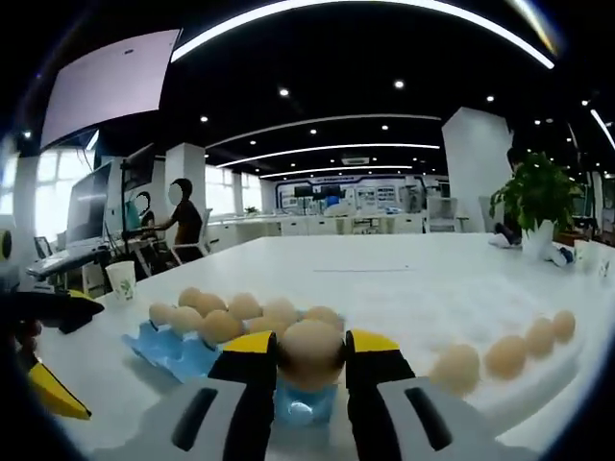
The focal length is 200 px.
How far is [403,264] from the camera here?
49.0 cm

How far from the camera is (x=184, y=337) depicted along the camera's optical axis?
155 millimetres

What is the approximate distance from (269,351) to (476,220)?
11.658 feet

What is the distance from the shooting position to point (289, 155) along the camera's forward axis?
16.717ft

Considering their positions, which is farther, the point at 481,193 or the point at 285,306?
the point at 481,193

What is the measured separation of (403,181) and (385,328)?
5.533m

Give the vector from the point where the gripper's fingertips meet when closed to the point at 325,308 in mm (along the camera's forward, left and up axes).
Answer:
(73, -4, -17)

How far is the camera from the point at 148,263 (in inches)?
62.84

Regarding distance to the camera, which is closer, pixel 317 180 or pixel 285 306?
pixel 285 306

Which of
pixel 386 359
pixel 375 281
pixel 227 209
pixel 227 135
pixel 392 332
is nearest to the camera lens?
pixel 386 359

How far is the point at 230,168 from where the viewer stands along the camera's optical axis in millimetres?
5278

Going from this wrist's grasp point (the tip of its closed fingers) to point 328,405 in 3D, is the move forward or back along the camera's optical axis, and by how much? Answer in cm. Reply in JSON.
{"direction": "back", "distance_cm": 2.9}

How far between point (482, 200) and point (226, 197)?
5.688m

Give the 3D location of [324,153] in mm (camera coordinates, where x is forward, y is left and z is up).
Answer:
(4999, -354, 2236)

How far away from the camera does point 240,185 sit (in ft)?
17.531

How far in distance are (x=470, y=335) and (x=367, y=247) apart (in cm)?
61.2

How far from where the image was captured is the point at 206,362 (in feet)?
0.469

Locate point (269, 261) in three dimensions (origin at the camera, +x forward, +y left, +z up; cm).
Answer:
(61.2, 12.6, -7.2)

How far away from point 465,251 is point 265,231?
11.507 feet

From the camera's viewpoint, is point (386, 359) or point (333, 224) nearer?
point (386, 359)

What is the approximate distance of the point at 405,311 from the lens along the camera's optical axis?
0.700 feet

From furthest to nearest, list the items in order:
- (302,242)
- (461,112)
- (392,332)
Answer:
1. (461,112)
2. (302,242)
3. (392,332)

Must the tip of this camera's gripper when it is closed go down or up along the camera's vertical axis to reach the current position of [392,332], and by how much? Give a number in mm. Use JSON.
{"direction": "down", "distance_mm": 39}

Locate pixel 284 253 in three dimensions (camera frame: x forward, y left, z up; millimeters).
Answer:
(718, 92, -53)

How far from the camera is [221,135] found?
3.859 meters

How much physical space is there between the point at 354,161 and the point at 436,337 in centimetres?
533.4

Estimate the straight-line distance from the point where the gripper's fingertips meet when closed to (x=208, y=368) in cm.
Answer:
12.1
